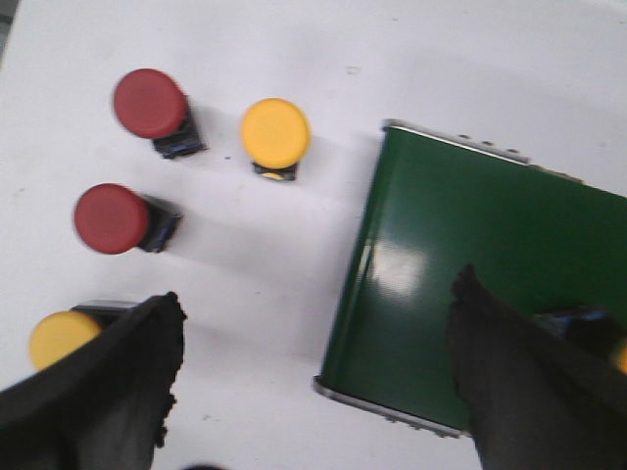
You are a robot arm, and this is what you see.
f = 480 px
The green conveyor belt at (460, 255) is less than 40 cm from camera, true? Yes
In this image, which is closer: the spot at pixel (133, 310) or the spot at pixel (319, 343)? The spot at pixel (133, 310)
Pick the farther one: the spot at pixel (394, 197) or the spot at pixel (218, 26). The spot at pixel (218, 26)
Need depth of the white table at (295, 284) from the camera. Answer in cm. 33 cm
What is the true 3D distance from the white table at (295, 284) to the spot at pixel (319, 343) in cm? 4 cm
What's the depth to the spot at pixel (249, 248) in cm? 33 cm
